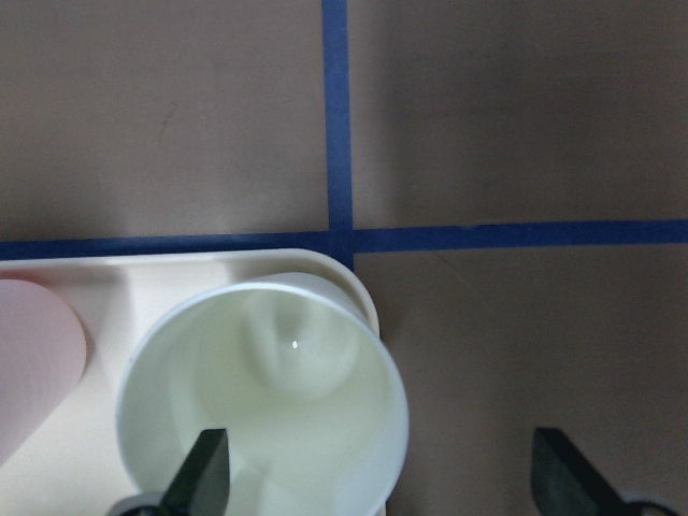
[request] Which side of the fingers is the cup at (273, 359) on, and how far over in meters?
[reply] left 0.044 meters
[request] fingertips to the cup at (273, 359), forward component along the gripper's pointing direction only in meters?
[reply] 0.051 meters
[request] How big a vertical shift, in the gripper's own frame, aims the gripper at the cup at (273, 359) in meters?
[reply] up 0.010 meters
